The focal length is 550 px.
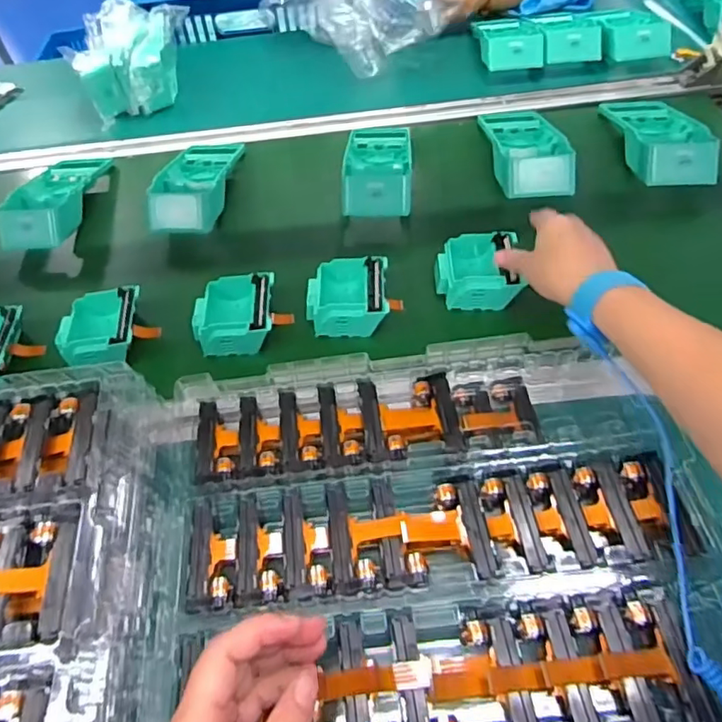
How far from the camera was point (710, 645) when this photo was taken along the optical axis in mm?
409

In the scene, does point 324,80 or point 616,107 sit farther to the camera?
point 324,80

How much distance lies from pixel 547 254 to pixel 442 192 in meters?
0.28

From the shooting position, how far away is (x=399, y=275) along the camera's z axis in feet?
1.94

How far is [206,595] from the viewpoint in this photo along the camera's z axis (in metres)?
0.39

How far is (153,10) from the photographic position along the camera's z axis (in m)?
0.78

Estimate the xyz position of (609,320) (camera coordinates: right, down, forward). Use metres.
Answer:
(0.176, -0.033, 0.411)

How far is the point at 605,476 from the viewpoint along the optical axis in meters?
0.42

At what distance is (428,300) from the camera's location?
582mm

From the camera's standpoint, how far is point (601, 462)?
1.408ft

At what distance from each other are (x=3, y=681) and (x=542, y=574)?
12.57 inches

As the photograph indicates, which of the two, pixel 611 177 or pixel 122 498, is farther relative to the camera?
pixel 611 177

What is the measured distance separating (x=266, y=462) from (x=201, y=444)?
0.178 ft

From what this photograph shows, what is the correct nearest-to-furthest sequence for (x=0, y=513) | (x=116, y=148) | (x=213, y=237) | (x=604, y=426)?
(x=0, y=513), (x=604, y=426), (x=213, y=237), (x=116, y=148)

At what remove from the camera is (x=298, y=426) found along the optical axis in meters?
0.45

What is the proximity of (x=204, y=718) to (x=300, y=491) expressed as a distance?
16.2 centimetres

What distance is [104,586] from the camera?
1.140 feet

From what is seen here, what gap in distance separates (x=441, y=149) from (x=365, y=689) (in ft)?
2.04

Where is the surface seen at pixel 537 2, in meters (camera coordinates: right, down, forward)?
(0.304, -0.618, 0.884)

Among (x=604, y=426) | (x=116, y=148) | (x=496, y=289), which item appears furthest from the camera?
(x=116, y=148)

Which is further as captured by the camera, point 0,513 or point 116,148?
point 116,148

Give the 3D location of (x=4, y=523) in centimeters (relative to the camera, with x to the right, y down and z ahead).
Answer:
(-22.4, 9.8, 35.4)

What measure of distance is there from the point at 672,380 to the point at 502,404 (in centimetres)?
13.7
